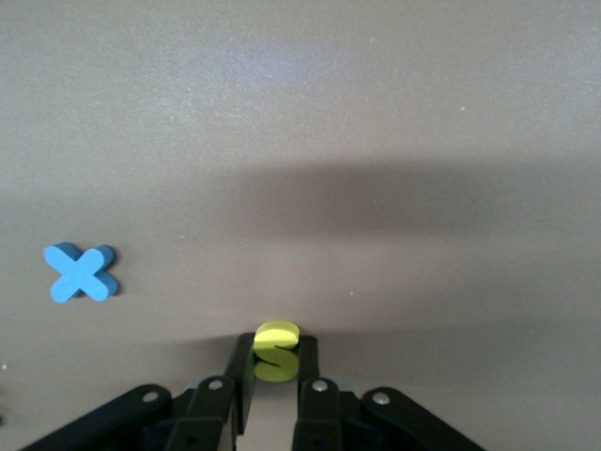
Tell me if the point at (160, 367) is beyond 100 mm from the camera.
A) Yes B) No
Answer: A
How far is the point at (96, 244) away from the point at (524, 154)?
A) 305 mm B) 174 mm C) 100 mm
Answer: B
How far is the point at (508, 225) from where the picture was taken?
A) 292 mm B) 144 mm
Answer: B
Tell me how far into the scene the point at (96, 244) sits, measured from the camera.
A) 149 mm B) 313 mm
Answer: A
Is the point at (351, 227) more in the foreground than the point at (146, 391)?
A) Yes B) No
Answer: B
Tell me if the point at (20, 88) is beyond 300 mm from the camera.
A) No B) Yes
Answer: A
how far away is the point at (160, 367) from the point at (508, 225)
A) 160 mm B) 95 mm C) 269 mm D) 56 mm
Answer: A
